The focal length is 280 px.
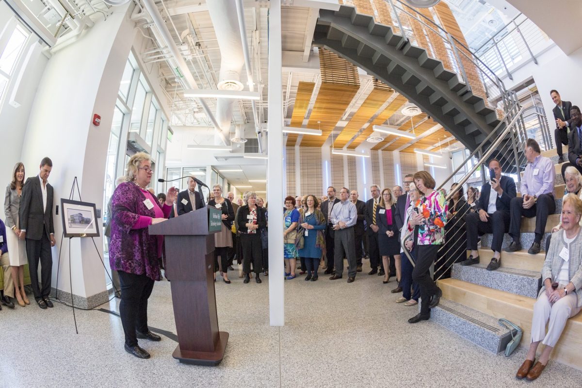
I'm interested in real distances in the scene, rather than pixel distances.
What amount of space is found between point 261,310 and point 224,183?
12.7m

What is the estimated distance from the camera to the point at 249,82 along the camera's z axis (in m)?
6.31

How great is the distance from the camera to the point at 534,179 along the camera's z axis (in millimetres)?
2977

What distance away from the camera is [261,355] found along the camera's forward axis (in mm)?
2010

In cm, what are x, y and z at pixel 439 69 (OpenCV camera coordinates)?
(265, -223, 498)

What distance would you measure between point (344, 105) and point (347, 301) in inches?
229

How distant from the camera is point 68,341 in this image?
2.29 metres

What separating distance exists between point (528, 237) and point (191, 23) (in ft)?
22.4

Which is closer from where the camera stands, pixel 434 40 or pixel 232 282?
pixel 232 282

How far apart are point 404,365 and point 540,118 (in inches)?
231

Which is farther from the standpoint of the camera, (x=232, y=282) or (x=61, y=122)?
(x=232, y=282)

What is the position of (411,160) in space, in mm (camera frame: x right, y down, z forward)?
(5565, -1556, 12852)

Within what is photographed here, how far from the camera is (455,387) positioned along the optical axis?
61.6 inches

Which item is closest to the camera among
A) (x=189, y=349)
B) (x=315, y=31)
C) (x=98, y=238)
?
(x=189, y=349)

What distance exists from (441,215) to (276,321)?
5.96 ft

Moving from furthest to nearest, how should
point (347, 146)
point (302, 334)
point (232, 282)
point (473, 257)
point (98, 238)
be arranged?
point (347, 146) > point (232, 282) > point (98, 238) > point (473, 257) > point (302, 334)

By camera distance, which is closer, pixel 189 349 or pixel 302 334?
pixel 189 349

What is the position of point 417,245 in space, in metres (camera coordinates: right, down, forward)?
(1.27, 0.51, 2.79)

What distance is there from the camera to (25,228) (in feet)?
10.5

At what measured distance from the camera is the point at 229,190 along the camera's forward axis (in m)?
16.6

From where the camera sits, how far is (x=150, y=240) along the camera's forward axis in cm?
209

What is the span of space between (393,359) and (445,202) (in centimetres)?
145

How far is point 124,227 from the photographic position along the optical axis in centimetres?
189
